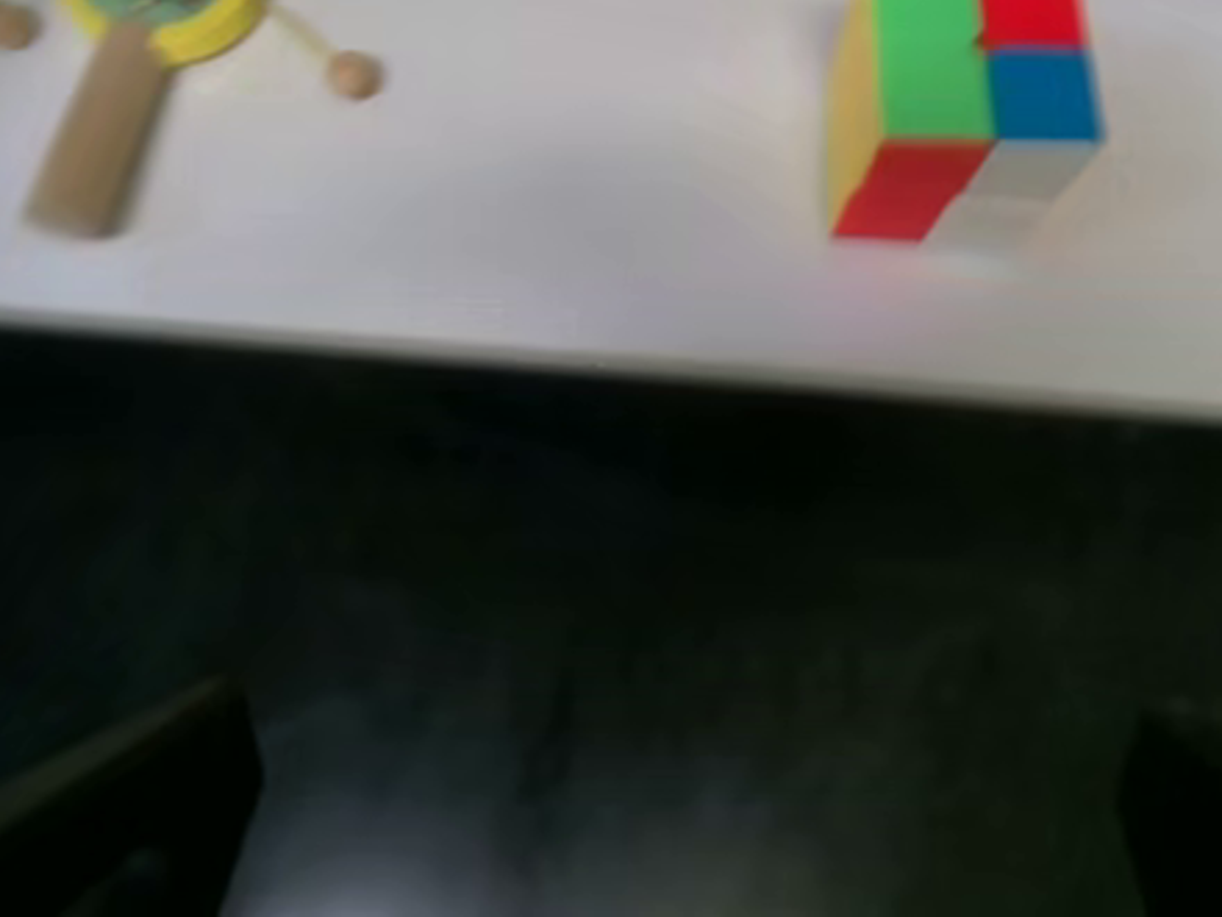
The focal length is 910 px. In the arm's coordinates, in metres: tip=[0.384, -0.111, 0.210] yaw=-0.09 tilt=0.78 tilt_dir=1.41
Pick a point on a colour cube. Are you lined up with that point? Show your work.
Colour cube: at (965, 93)
Spot straight below the gripper: (650, 693)
Gap right in the picture ≈ 0.061 m
Gap up in the picture ≈ 0.128 m
Picture right, in the arm's axes = (cos(yaw), sin(yaw)) = (cos(-0.09), sin(-0.09)) = (0.996, -0.090)
Picture up, in the arm's axes = (-sin(yaw), cos(yaw)) = (0.090, 0.996)
Move = gap right × picture right + gap up × picture up = 0.061 × (0.996, -0.090) + 0.128 × (0.090, 0.996) = (0.072, 0.122) m
New position = tip + move = (0.384, -0.111) + (0.072, 0.122) = (0.456, 0.011) m
Length of the move = √(0.072² + 0.122²) = 0.142 m
Lined up (within 0.02 m)? 0.142 ≥ 0.02, so no
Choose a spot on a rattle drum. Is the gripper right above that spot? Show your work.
Rattle drum: at (115, 20)
Spot straight below the gripper: (650, 693)
Gap right in the picture ≈ -0.145 m
Gap up in the picture ≈ 0.162 m
Picture right, in the arm's axes = (cos(yaw), sin(yaw)) = (cos(-0.09), sin(-0.09)) = (0.996, -0.090)
Picture up, in the arm's axes = (-sin(yaw), cos(yaw)) = (0.090, 0.996)
Move = gap right × picture right + gap up × picture up = -0.145 × (0.996, -0.090) + 0.162 × (0.090, 0.996) = (-0.130, 0.174) m
New position = tip + move = (0.384, -0.111) + (-0.130, 0.174) = (0.254, 0.063) m
Length of the move = √((-0.130)² + 0.174²) = 0.217 m
Lined up (within 0.02 m)? 0.217 ≥ 0.02, so no
